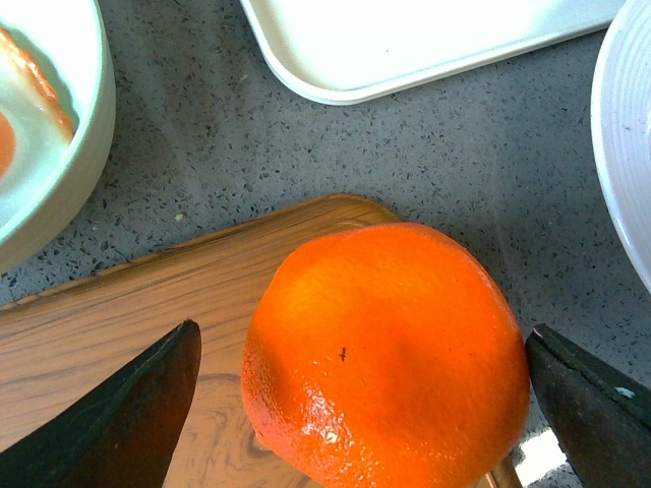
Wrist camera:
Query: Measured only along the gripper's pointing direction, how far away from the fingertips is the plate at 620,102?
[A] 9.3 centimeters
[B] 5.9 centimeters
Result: [A] 9.3 centimeters
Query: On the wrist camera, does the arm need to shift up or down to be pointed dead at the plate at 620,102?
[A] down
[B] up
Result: [B] up
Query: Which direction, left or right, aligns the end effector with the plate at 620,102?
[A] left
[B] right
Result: [B] right
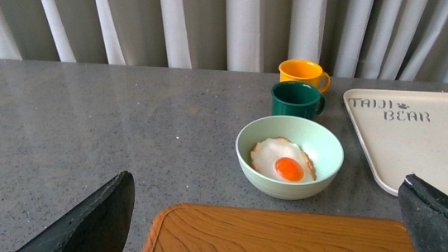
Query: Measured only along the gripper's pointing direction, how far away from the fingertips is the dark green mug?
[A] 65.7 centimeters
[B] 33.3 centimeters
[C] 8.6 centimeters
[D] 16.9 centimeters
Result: [B] 33.3 centimeters
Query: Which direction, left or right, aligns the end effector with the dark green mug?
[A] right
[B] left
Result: [A] right
